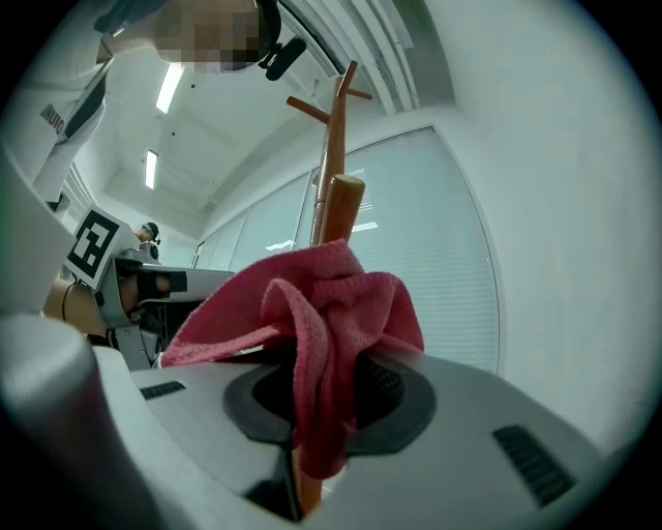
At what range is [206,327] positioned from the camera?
0.244ft

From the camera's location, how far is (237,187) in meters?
2.118

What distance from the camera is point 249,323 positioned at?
84 millimetres

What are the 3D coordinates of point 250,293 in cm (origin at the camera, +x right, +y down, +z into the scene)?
(-4.5, 1.7, 8.1)

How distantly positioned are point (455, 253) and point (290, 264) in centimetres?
66.6

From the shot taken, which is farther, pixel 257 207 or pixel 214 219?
pixel 214 219

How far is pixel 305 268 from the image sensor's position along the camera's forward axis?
0.087 m

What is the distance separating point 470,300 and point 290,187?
4.643 feet

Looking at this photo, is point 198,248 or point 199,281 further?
point 198,248

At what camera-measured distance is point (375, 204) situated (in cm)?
77.7

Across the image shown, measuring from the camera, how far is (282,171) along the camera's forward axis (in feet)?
4.761

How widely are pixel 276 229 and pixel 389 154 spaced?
938 mm

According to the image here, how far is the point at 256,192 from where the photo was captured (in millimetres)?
1625

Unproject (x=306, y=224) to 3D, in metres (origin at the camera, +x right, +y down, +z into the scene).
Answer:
(-0.163, -0.258, 0.989)

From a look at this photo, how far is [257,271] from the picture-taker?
0.081 m

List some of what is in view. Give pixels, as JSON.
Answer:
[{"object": "pink cloth", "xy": [310, 331]}, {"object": "pole", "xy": [334, 187]}]

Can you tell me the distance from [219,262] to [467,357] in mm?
2120

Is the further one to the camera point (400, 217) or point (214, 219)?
point (214, 219)
